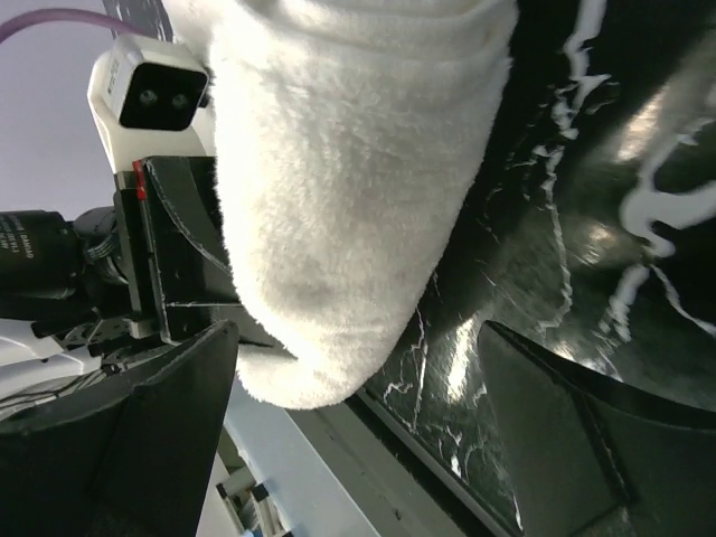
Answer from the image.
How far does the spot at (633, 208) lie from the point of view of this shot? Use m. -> The camera is 0.120 m from the spot at (633, 208).
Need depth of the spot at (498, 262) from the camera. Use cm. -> That's 16.7 cm.
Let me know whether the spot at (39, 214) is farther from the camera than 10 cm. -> Yes
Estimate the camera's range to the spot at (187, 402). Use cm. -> 10.6 cm, roughly.
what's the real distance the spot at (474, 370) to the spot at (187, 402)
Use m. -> Somewhere around 0.134 m.
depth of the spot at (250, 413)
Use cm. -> Somewhere near 67.2 cm.
